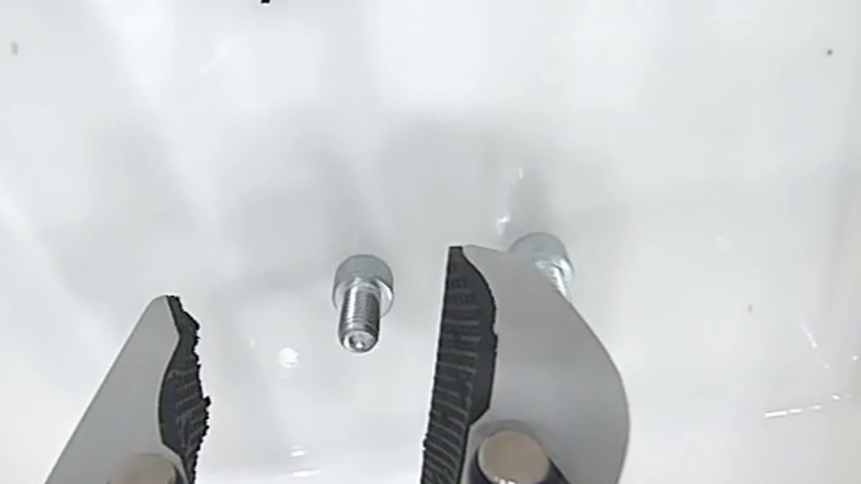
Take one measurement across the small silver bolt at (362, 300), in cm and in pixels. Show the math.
Physical size ≈ 2.0 cm
Endpoints: (362, 255), (362, 352)
Size in pixels = 352 - 255 = 97 px
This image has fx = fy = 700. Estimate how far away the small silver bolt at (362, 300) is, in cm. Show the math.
Distance from the camera = focal length × physical size / size in pixels = 700 × 2.0 / 97 = 14.4 cm
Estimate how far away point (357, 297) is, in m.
0.141
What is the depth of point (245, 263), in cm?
14.8
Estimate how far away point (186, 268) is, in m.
0.150
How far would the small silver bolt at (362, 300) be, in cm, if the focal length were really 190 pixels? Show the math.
Distance from the camera = focal length × physical size / size in pixels = 190 × 2.0 / 97 = 3.9 cm
